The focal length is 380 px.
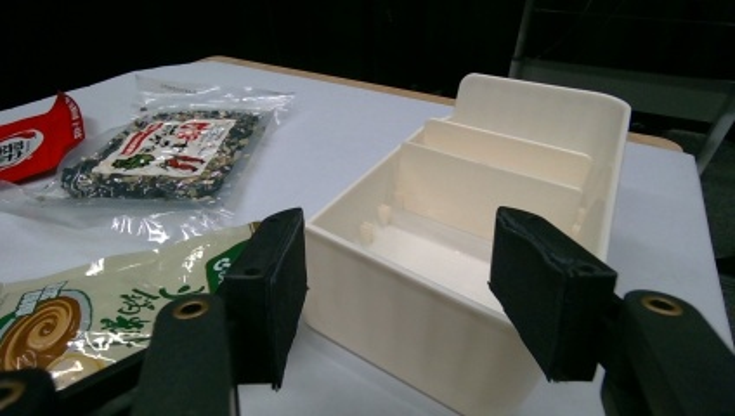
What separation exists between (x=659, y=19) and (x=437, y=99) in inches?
58.28

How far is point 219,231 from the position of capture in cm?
29.6

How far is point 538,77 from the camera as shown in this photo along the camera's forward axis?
5.266ft

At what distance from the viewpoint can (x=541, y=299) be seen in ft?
0.249

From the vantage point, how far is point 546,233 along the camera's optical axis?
0.084 metres

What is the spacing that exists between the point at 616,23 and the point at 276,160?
1.790 m

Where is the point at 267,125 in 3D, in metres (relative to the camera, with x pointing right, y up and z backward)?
(-0.111, 0.095, -0.423)

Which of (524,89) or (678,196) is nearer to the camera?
(524,89)

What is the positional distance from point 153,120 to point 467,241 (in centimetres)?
37.8

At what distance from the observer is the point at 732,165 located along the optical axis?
1.617m

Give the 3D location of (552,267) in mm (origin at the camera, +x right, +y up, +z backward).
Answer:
(36, -11, -72)

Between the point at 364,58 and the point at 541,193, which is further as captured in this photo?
the point at 364,58

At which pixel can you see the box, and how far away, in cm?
(416, 304), 15.2 cm

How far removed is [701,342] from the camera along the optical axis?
0.056 meters

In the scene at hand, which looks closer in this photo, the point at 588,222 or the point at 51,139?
the point at 588,222

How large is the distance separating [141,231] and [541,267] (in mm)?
295

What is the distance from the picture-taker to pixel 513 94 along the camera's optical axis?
0.288m

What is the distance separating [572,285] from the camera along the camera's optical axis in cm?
6.8
